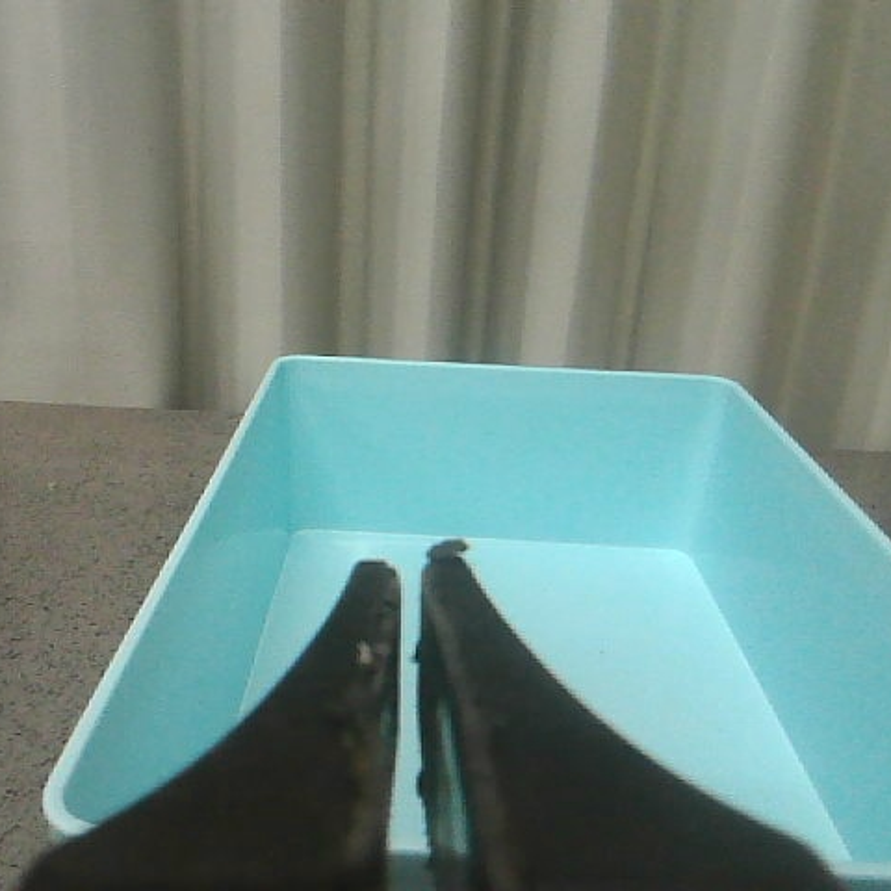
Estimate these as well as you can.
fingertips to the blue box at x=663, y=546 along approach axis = 0.343 meters.
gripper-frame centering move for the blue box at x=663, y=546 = Right: 0.145 meters, down: 0.174 meters.
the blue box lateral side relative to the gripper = Right.
